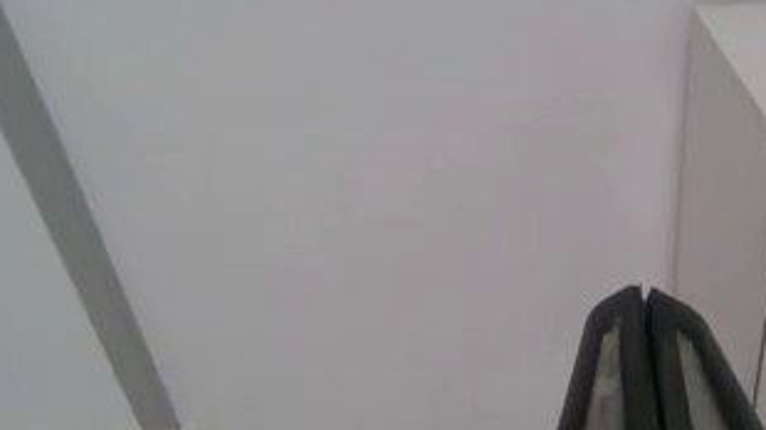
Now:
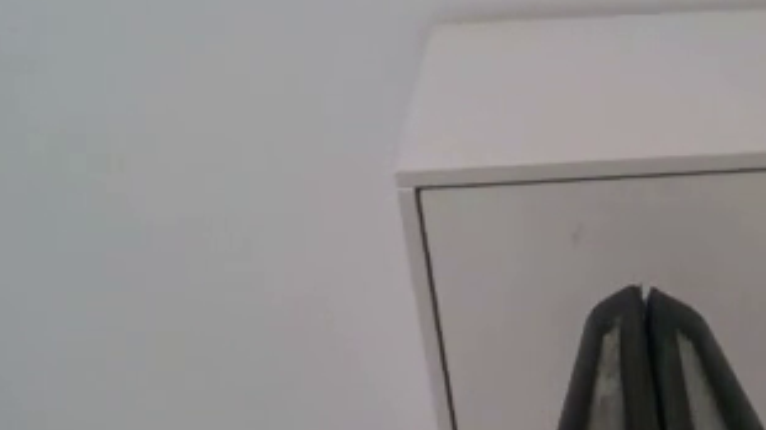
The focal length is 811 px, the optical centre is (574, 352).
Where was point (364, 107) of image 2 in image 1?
[610, 83]
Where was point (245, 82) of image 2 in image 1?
[502, 58]
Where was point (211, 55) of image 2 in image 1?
[474, 31]
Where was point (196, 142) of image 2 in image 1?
[445, 115]
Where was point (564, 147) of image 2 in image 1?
out of view
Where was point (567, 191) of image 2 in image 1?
out of view
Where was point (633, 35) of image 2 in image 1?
out of view
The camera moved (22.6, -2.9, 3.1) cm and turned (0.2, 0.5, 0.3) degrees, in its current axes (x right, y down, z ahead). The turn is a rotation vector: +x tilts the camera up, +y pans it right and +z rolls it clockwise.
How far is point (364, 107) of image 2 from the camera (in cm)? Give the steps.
In image 1: (610, 83)
Lens distortion: small
Without the rotation = (610, 83) rotated by (-0.2, -0.5, -0.3) degrees = (601, 86)
Shift in x = 601 - 364 = 237 px
Pixels from centre = 601 - 574 = 27 px
Depth = (focal length * move right - pixels from centre * move ahead) / shift = (811 * 22.6 - 27 * 3.1) / 237 = (18328.6 - 83.7) / 237 = 18244.9 / 237 = 77.0 cm
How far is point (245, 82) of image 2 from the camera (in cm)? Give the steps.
In image 1: (502, 58)
Lens distortion: small
Without the rotation = (502, 58) rotated by (-0.2, -0.5, -0.3) degrees = (493, 61)
Shift in x = 493 - 245 = 248 px
Pixels from centre = 493 - 574 = -81 px
Depth = (focal length * move right - pixels from centre * move ahead) / shift = (811 * 22.6 - (-81) * 3.1) / 248 = (18328.6 - (-251.1)) / 248 = 18579.7 / 248 = 74.9 cm
